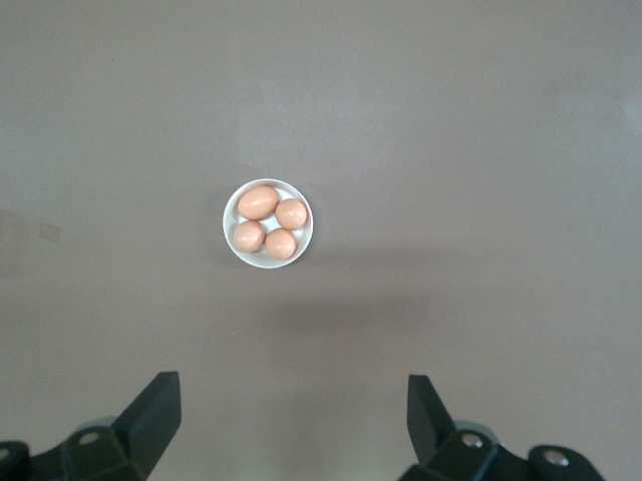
If your backpack had only a little room left, which would be easier to squeeze in: the brown egg located at (279, 241) or the bowl located at (259, 260)?
the brown egg
Suppose a drawer is sized exactly for the bowl located at (259, 260). Could the brown egg located at (279, 241) go in it?
yes
